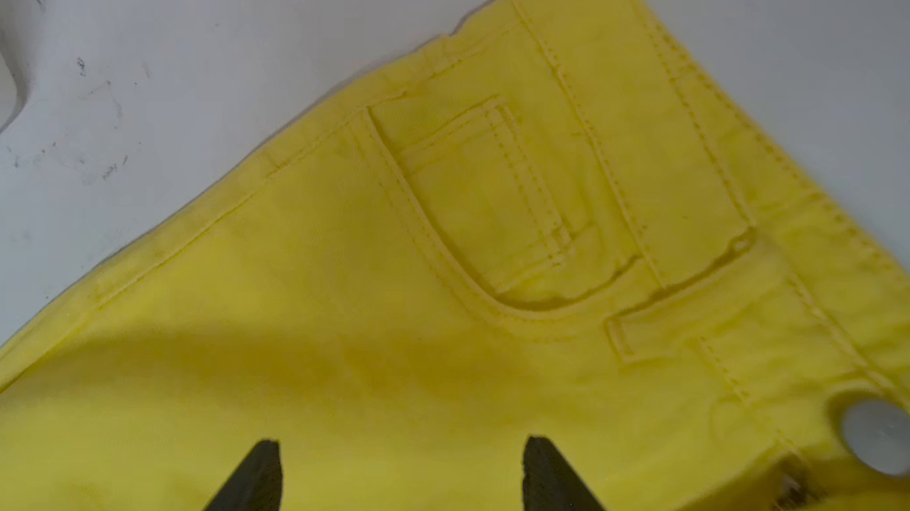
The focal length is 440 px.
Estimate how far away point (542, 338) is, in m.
0.154
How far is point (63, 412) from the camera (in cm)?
19.0
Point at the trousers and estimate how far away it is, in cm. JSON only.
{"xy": [300, 340], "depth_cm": 17.6}
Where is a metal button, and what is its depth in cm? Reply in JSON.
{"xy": [881, 437], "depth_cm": 13.0}
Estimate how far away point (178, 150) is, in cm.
20.1
